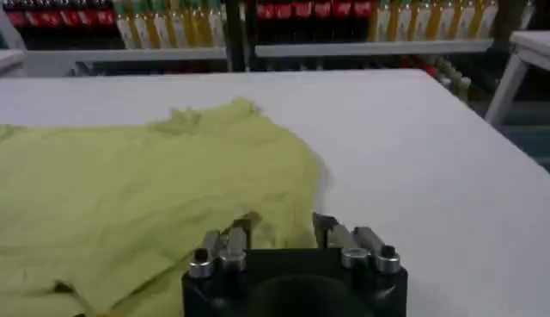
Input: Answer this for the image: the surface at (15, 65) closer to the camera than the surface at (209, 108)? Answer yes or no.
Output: No
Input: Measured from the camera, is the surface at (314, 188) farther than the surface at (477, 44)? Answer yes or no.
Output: No
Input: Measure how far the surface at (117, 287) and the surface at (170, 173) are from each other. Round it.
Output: About 0.16 m
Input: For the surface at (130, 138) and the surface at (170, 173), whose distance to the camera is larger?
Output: The surface at (130, 138)
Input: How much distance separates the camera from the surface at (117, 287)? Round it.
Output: About 0.24 m
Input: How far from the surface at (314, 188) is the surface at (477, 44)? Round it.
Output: About 1.09 m
